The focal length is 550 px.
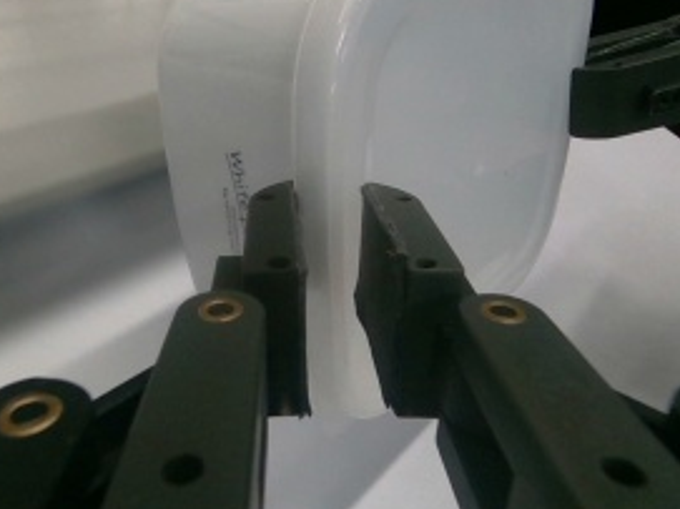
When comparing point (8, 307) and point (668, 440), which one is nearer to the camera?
point (668, 440)

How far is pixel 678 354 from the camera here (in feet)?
1.007

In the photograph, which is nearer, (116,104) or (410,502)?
(410,502)

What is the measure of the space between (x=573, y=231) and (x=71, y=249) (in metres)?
0.280

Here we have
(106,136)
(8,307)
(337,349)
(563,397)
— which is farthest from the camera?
(106,136)

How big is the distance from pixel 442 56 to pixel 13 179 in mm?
155

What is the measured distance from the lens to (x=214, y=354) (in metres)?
0.067

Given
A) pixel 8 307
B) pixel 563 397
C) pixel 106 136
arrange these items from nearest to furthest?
pixel 563 397 → pixel 8 307 → pixel 106 136

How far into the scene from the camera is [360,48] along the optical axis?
0.107 metres

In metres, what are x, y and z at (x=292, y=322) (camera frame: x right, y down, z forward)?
(-0.008, 0.010, 0.084)

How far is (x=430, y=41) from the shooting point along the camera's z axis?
0.452ft

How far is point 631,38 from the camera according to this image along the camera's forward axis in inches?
7.42

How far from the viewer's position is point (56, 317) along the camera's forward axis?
182 mm

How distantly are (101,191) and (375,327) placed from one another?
167 millimetres

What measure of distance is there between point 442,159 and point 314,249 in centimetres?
6.8

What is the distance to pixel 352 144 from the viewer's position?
0.374 ft

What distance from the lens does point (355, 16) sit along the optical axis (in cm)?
10.4

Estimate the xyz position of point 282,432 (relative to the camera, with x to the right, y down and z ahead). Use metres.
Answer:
(-0.020, 0.062, 0.190)

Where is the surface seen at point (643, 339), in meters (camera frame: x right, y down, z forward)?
(0.160, 0.045, 0.302)

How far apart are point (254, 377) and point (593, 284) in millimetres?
293

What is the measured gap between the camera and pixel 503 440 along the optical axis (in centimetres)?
6.4

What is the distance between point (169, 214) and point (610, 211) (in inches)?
11.36
